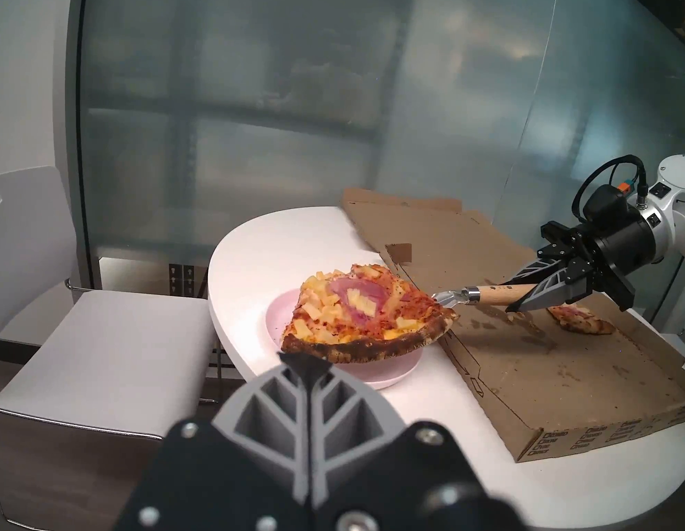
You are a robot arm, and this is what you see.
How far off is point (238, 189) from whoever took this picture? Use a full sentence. From the viewpoint of this photo, point (238, 189) is 39.6 in away.
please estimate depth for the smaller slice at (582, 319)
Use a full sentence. The distance between the camera and the smaller slice at (582, 319) comes out to 21.5 in.
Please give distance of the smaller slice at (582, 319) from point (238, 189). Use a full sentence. The straight-line distance between the smaller slice at (582, 319) and point (238, 189) is 36.1 in.
